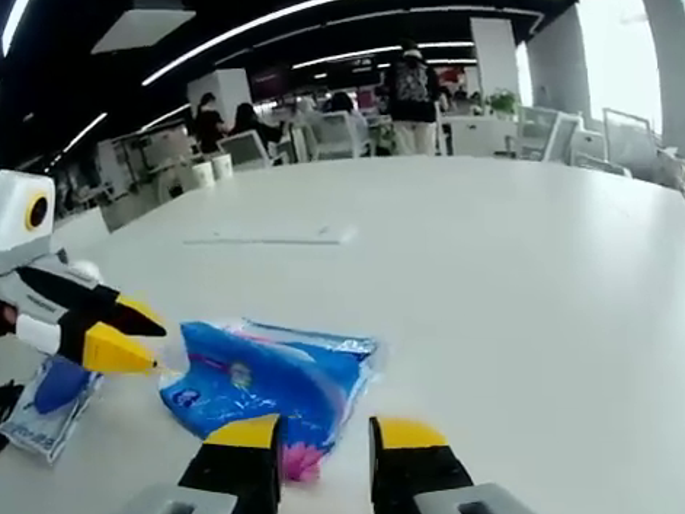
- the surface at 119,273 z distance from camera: 16.5 in
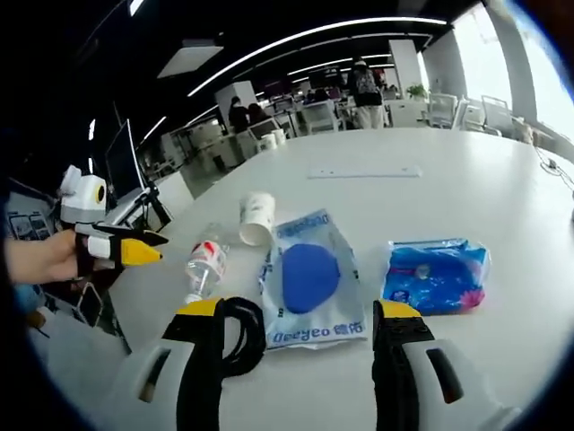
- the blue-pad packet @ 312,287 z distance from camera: 8.6 in
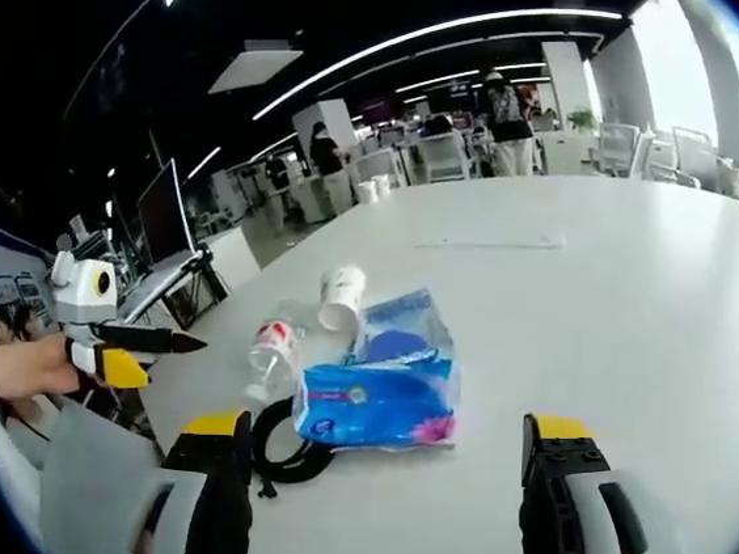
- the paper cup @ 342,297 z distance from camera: 14.4 in
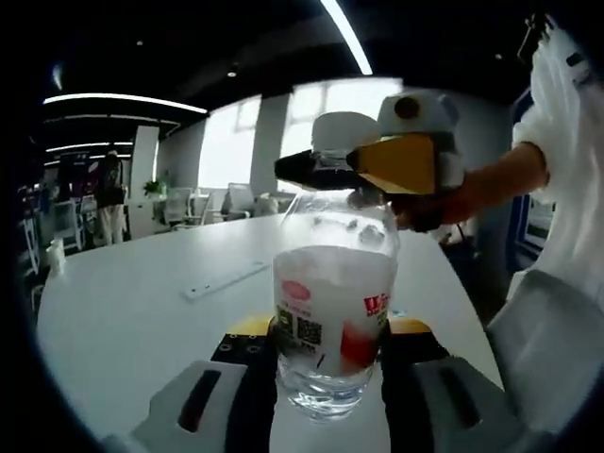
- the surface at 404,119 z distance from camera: 5.8 in
